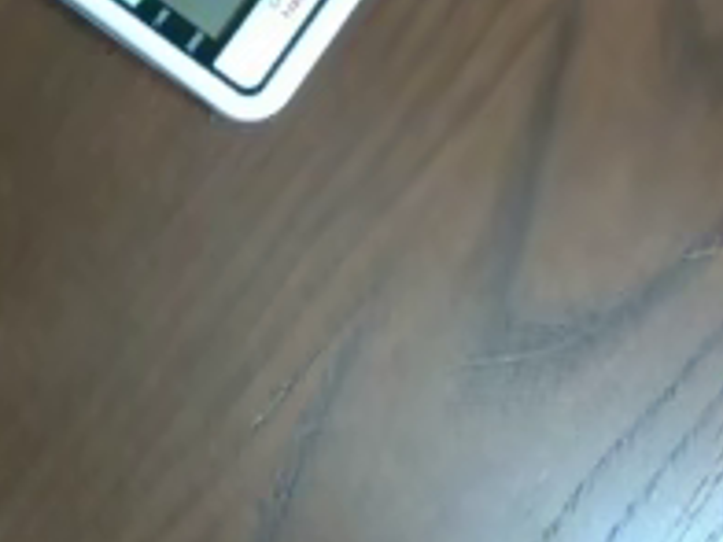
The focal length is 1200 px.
Operator: Estimate the distance that separates the point at [123, 341] and the point at [108, 455]. (in centimeters) Reply in plain English.
Robot: The 3D distance between the point at [123, 341] and the point at [108, 455] comes to 3.0cm.
Operator: Can you tell how far the point at [407, 116] is from the camera? (in centimeters) Reply in plain English.
Robot: Measured from the camera, the point at [407, 116] is 32.5cm away.
Operator: If you measured straight from the point at [551, 153] to the point at [186, 167] with a ruler, what would you get? (in centimeters) Reply in plain English.
Robot: Going straight from the point at [551, 153] to the point at [186, 167] covers 9.8cm.
Operator: From the camera, how far is the point at [16, 296]? (in centimeters) Reply in plain English.
Robot: From where the picture was taken, the point at [16, 296] is about 30.6cm away.
Operator: Taking depth into account, what's the distance between the point at [599, 31] and the point at [407, 116]? (in centimeters) Reply in plain English.
Robot: Between the point at [599, 31] and the point at [407, 116], the distance is 5.8cm.
Operator: Tell me the distance from the viewpoint to the point at [123, 341]. (in centimeters) Reply in plain English.
Robot: The z-distance from the camera to the point at [123, 341] is 31.0cm.
